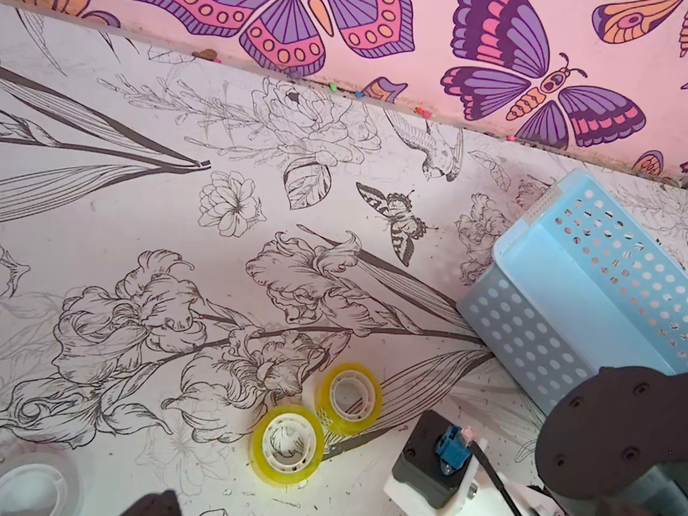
Measured against the blue basket at pixel (582, 299), does the small yellow tape roll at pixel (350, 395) sit left or right in the frame? Return JSON. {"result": "left"}
Suppose the fingers open to 0.8 in. Is the small yellow tape roll narrow enough to slip between them? Return JSON. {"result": false}
Judging by the image, which way, down or up, should the small yellow tape roll go to reach the blue basket at pixel (582, 299)? Return JSON. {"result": "up"}
